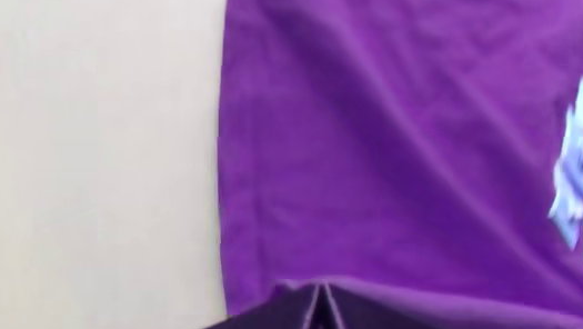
Input: Depth of the spot at pixel (431, 77) from the viewer?
a: 0.746 m
b: 1.300 m
c: 0.245 m
d: 0.428 m
Output: c
Input: The spot at pixel (130, 226) is how far from the camera?
a: 0.222 m
b: 0.105 m
Output: a
Input: What depth does the camera see the spot at pixel (524, 137) at?
a: 0.250 m
b: 0.549 m
Output: a
Input: Roughly how far is the spot at pixel (524, 137) from the spot at pixel (3, 78) in the actual scene?
a: 0.226 m
b: 0.404 m
c: 1.290 m
d: 0.722 m
Output: b
